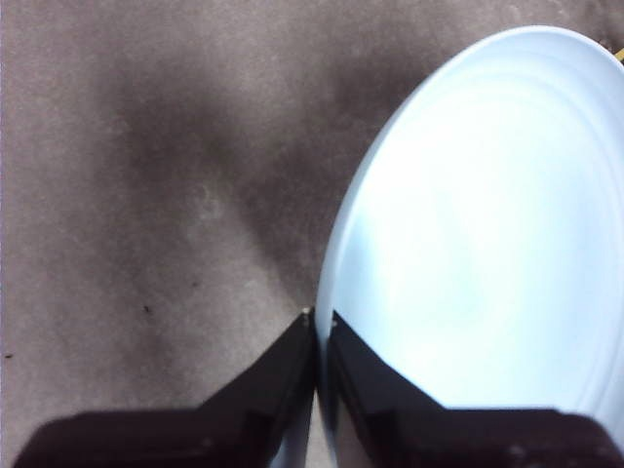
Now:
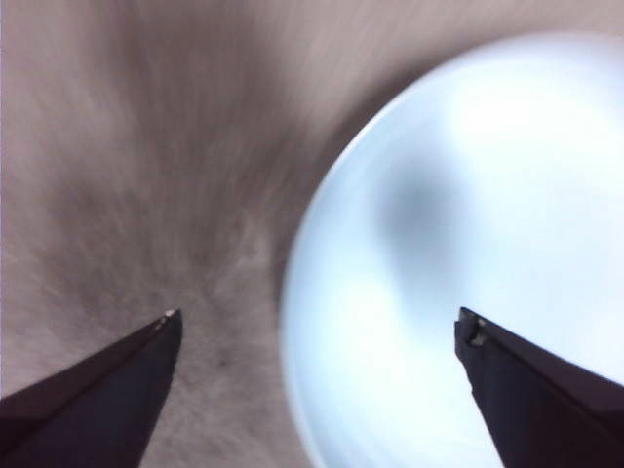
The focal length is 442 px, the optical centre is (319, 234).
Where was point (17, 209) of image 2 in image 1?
[51, 187]
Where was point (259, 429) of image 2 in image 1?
[221, 327]
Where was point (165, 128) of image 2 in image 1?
[150, 132]
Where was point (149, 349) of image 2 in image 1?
on the gripper
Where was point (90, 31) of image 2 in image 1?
[98, 74]
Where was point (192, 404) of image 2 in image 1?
[174, 312]
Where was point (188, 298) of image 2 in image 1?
[169, 242]
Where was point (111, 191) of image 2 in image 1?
[115, 174]
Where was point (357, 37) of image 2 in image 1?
[273, 73]
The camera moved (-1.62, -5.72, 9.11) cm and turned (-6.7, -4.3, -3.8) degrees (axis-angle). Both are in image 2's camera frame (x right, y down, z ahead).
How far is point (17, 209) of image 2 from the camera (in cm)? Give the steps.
Same point in image 1: (51, 187)
Lens distortion: small
Without the rotation = (51, 187) rotated by (6.7, 4.3, 3.8) degrees = (95, 121)
Parallax in y = 121 - 209 = -88 px
Pixels from centre = 121 - 234 = -113 px
Depth = (focal length * move down - pixels from centre * move ahead) / parallax = (442 * (-5.72) - (-113) * 9.11) / (-88) = (-2528.24 - (-1029.43)) / (-88) = -1498.81 / (-88) = 17.0 cm
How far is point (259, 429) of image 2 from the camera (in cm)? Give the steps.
Same point in image 1: (221, 327)
Lens distortion: small
Without the rotation = (221, 327) rotated by (6.7, 4.3, 3.8) degrees = (253, 268)
Parallax in y = 268 - 429 = -161 px
Pixels from centre = 268 - 234 = 34 px
Depth = (focal length * move down - pixels from centre * move ahead) / parallax = (442 * (-5.72) - 34 * 9.11) / (-161) = (-2528.24 - 309.74) / (-161) = -2837.98 / (-161) = 17.6 cm
